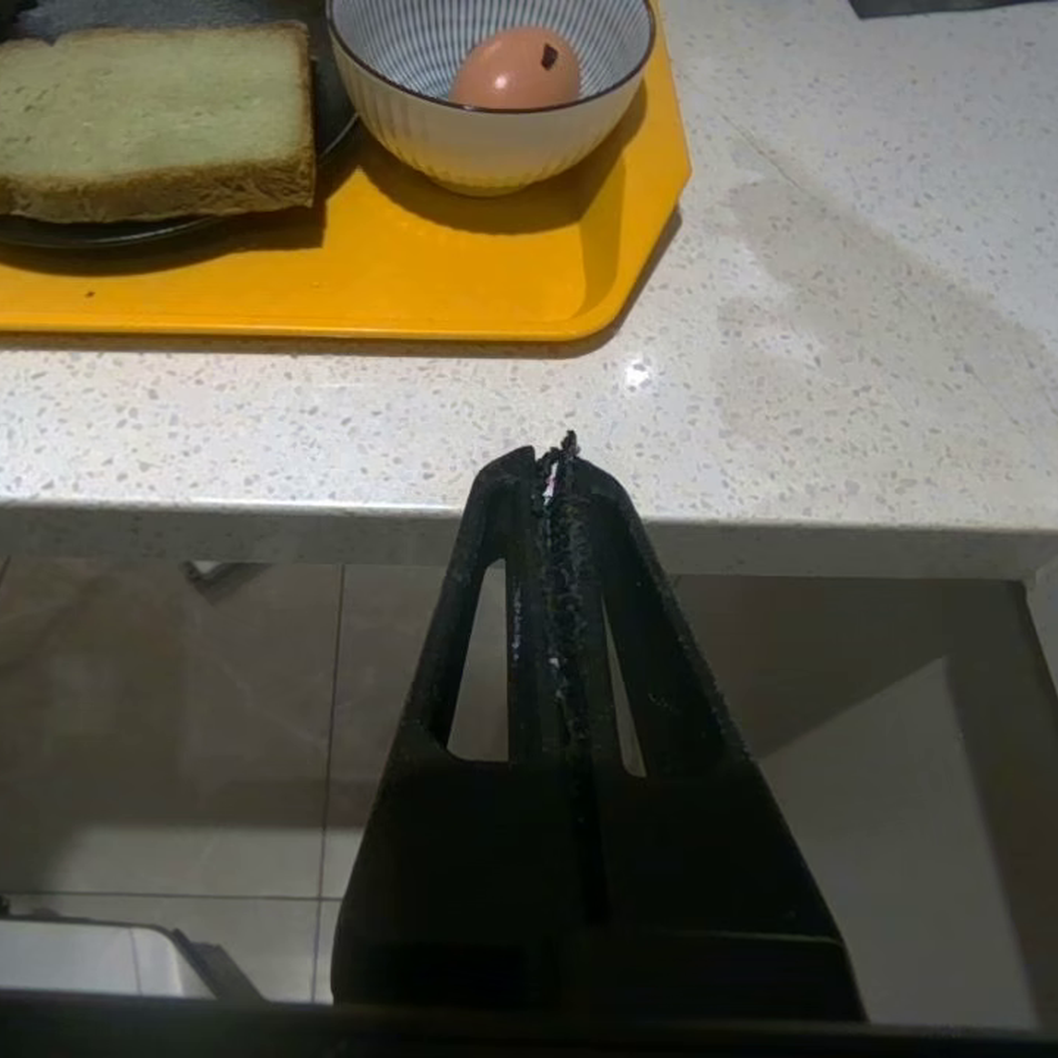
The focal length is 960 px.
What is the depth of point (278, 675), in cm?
116.2
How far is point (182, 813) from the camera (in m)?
1.073
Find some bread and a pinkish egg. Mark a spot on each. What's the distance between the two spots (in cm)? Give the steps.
Bread: at (134, 116), depth ≈ 34.2 cm
Pinkish egg: at (517, 71), depth ≈ 34.2 cm
Difference in the image plane ≈ 13.9 cm
Depth difference = 34.2 − 34.2 = 0.0 cm
Distance = √(difference in the image plane² + depth difference²) = √(13.9² + 0.0²) = 13.9 cm
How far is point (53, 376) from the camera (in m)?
0.325
